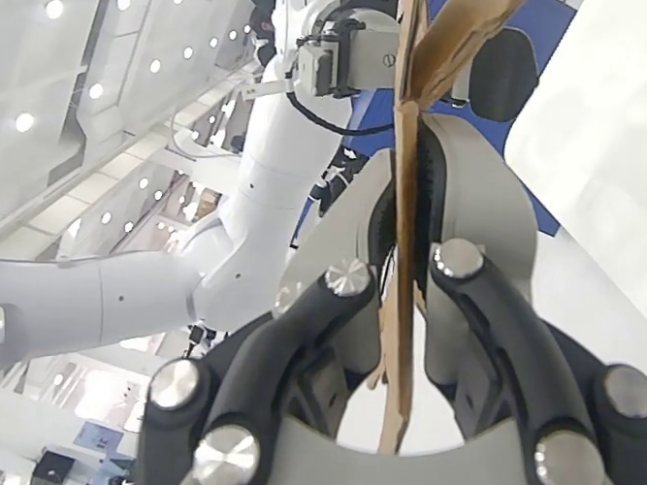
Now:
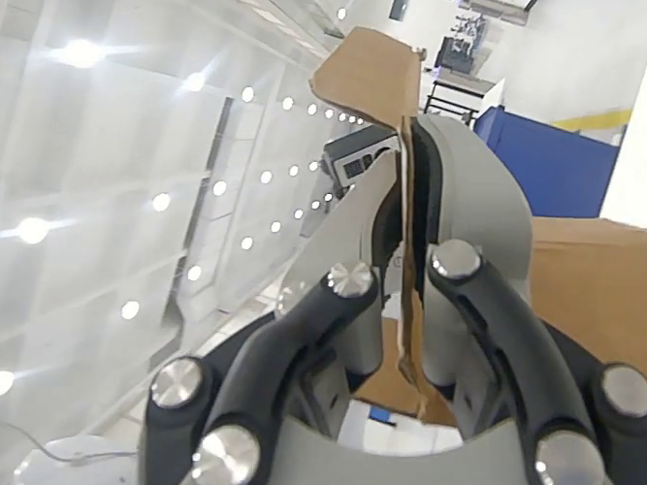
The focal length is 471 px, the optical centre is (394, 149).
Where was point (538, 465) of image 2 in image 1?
on the gripper
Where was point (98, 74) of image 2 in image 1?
out of view
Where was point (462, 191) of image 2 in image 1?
moved
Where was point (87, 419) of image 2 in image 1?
out of view
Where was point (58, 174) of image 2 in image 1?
out of view
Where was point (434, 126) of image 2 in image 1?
moved
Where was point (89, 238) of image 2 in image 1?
out of view
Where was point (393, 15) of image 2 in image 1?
out of view
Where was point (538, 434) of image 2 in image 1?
on the gripper
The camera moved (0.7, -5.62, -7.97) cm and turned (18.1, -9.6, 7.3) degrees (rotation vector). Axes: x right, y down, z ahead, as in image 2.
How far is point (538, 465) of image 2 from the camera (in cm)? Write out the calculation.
Match in image 1: it moves with the camera, so can't triangulate
Depth: about 5.8 cm
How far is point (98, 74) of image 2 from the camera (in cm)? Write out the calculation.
Match in image 1: out of view, so can't triangulate
Depth: about 403.5 cm
